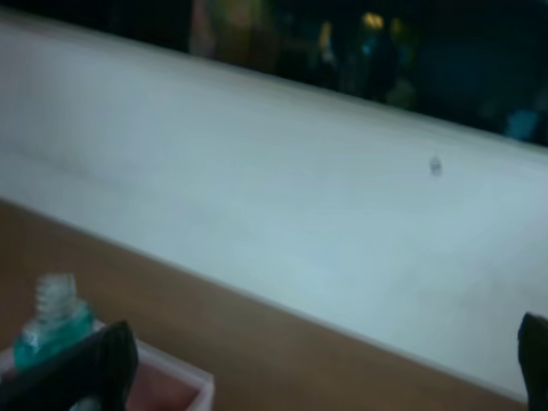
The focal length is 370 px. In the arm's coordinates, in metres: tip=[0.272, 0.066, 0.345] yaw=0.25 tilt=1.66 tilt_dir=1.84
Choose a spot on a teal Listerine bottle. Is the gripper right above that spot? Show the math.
Teal Listerine bottle: at (62, 324)
Where the gripper would land: below the picture
Error right in the picture ≈ -0.202 m
Error up in the picture ≈ 0.220 m
Picture right, in the arm's axes = (cos(yaw), sin(yaw)) = (cos(0.25), sin(0.25)) = (0.969, 0.247)
Picture up, in the arm's axes = (-sin(yaw), cos(yaw)) = (-0.247, 0.969)
Move = error right × picture right + error up × picture up = -0.202 × (0.969, 0.247) + 0.220 × (-0.247, 0.969) = (-0.250, 0.163) m
Target = tip + move = (0.272, 0.066) + (-0.250, 0.163) = (0.022, 0.229) m
Distance to move = √((-0.250)² + 0.163²) = 0.298 m
Lined up (within 0.02 m)? 0.298 ≥ 0.02, so no
